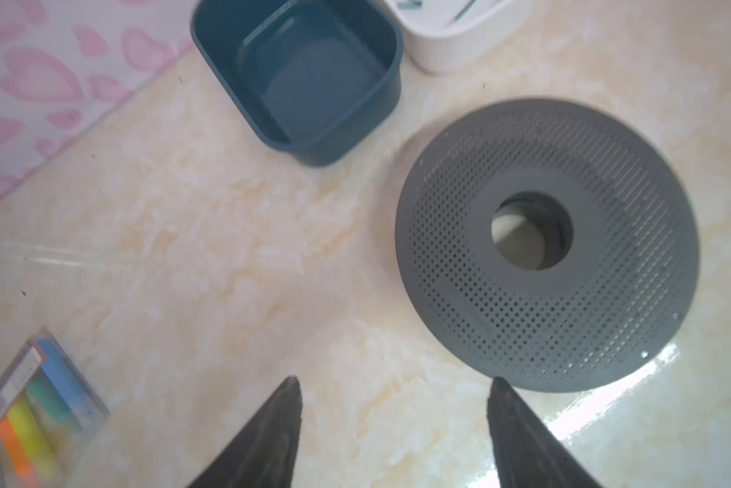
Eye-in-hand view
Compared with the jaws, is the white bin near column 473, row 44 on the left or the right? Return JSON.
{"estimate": "right"}
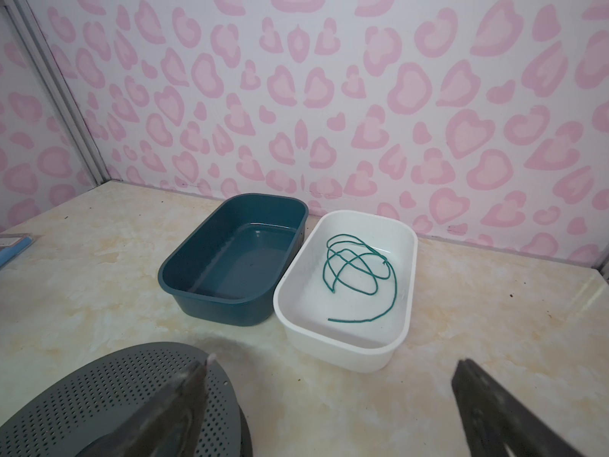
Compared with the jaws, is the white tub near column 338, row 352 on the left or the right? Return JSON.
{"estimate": "right"}
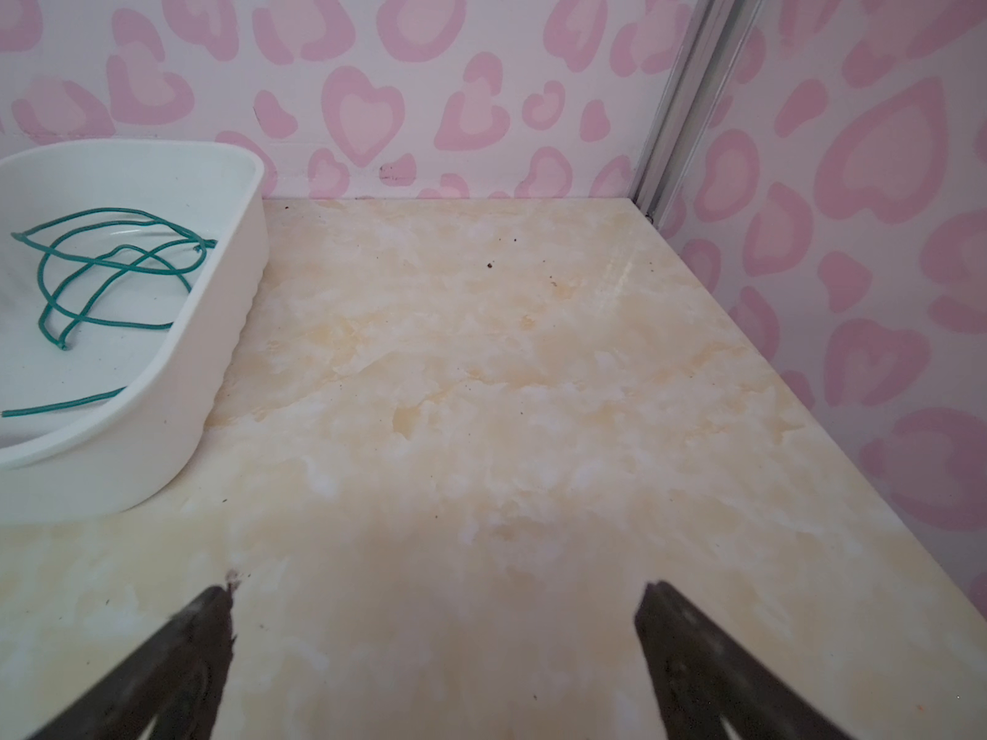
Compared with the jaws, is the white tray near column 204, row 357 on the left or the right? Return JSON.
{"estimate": "left"}
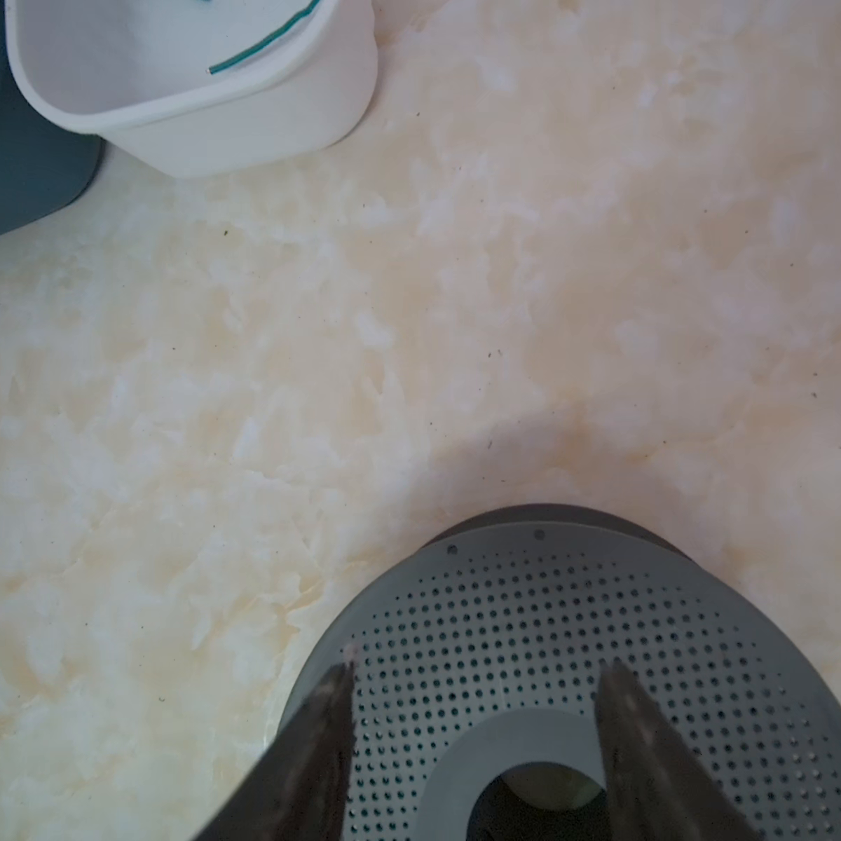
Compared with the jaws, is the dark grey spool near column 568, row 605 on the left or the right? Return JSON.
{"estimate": "right"}
